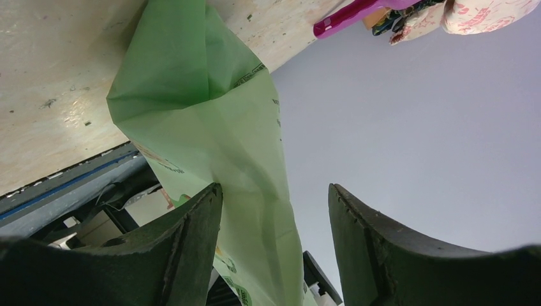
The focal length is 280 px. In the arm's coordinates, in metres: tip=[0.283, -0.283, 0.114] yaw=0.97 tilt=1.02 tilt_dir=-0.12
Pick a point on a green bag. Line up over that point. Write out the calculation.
Green bag: pixel (210, 127)
Spot straight below the gripper: (269, 181)
Offset right in the picture ≈ -0.005 m
Offset up in the picture ≈ 0.006 m
Picture right, in the arm's axes = (cos(yaw), sin(yaw)) = (cos(0.97), sin(0.97)) = (0.565, 0.825)
Picture up, in the arm's axes = (-sin(yaw), cos(yaw)) = (-0.825, 0.565)
Move = offset right * picture right + offset up * picture up = -0.005 * (0.565, 0.825) + 0.006 * (-0.825, 0.565) = (-0.008, -0.001) m
Target = tip + move = (0.283, -0.283) + (-0.008, -0.001) = (0.275, -0.284) m
Length of the move = sqrt((-0.008)^2 + (-0.001)^2) = 0.008 m
Lined up before moving (within 0.02 m)? 0.008 < 0.02, so yes
